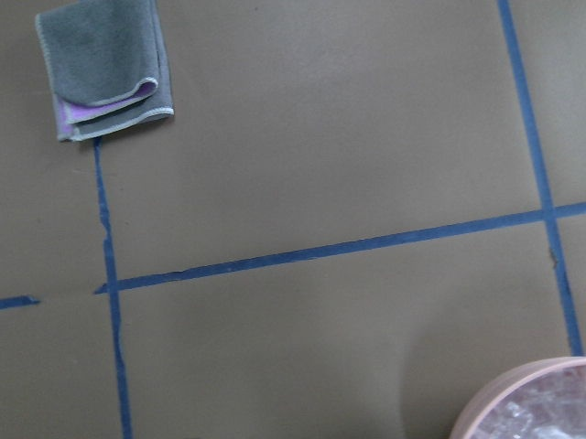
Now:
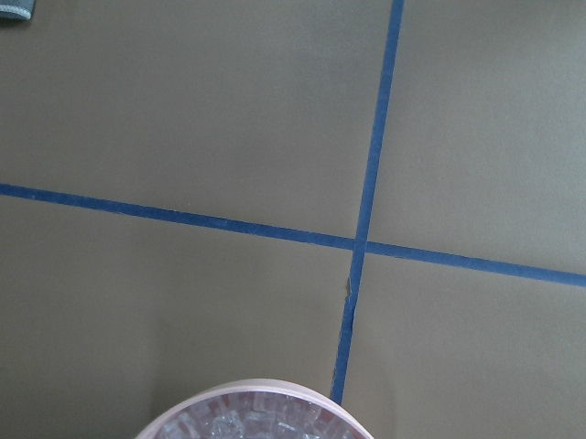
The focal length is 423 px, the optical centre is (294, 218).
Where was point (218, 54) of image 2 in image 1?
[350, 86]
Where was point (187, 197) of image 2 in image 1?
[369, 223]
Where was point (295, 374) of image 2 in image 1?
[532, 354]
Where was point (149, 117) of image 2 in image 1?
[309, 163]
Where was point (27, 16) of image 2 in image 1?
[171, 112]
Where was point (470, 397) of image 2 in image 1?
out of view
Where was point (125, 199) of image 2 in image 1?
[314, 244]
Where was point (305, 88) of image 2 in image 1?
[441, 88]
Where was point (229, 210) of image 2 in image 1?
[412, 222]
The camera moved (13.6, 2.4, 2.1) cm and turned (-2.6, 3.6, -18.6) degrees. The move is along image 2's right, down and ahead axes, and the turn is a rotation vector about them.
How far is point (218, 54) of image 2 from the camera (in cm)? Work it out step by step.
Match in image 1: (350, 86)
Lens distortion: small
Corrected for the turn = (350, 86) rotated by (2.6, -3.6, 18.6) degrees = (367, 87)
Parallax in x = 367 − 218 = 149 px
Pixels from centre = 367 − 294 = 73 px
Depth = (focal length × move right − pixels from centre × move ahead) / parallax = (423 × 13.6 − 73 × 2.1) / 149 = (5752.8 − 153.3) / 149 = 5599.5 / 149 = 37.6 cm
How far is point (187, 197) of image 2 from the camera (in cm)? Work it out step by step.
Match in image 1: (369, 223)
Lens distortion: small
Corrected for the turn = (369, 223) rotated by (2.6, -3.6, 18.6) degrees = (340, 223)
Parallax in x = 340 − 187 = 153 px
Pixels from centre = 340 − 294 = 46 px
Depth = (focal length × move right − pixels from centre × move ahead) / parallax = (423 × 13.6 − 46 × 2.1) / 153 = (5752.8 − 96.6) / 153 = 5656.2 / 153 = 37.0 cm
